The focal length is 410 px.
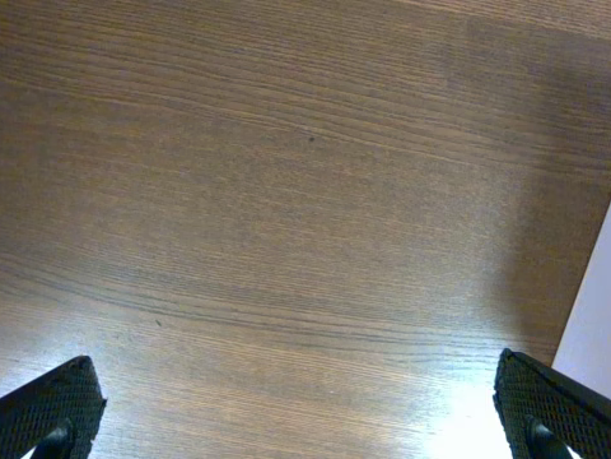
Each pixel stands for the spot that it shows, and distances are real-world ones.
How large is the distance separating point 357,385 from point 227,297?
13.4 centimetres

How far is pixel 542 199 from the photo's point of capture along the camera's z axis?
32.2cm

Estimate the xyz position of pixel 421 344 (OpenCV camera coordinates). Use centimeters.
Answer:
(9.7, 9.6, 34.5)

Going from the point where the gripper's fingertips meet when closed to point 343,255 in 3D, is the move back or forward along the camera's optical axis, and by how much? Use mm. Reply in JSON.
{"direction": "forward", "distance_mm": 237}

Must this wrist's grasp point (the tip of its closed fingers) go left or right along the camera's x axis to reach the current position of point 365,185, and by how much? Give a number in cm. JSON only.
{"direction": "right", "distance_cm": 4.9}

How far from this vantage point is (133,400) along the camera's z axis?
35.9 cm

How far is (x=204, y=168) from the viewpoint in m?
0.32

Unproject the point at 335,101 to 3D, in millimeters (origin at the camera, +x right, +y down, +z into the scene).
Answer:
(23, -97, 312)

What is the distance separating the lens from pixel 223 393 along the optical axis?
356 mm

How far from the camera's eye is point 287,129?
31.6cm

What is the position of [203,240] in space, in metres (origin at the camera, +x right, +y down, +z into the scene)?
(-0.082, 0.009, 0.332)

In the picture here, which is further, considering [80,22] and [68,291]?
[68,291]

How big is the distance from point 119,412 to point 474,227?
342 millimetres

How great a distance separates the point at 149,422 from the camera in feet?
1.19

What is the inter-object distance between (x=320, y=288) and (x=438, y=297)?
0.10m

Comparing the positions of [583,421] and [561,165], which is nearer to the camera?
[583,421]

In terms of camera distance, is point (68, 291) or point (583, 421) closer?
point (583, 421)

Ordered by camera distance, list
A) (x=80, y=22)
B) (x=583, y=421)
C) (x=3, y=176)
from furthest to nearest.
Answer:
1. (x=3, y=176)
2. (x=80, y=22)
3. (x=583, y=421)

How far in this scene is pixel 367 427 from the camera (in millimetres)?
360

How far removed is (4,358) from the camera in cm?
35.4

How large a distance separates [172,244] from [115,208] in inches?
2.10

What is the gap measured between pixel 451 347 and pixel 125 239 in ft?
0.93

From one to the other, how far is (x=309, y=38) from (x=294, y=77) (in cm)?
2.9

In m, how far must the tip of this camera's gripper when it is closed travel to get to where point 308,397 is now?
0.28

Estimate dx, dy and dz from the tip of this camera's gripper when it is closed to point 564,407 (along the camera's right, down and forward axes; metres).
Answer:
(0.047, -0.003, -0.023)

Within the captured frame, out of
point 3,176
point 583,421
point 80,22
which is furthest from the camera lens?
point 3,176

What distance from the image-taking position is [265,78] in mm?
310
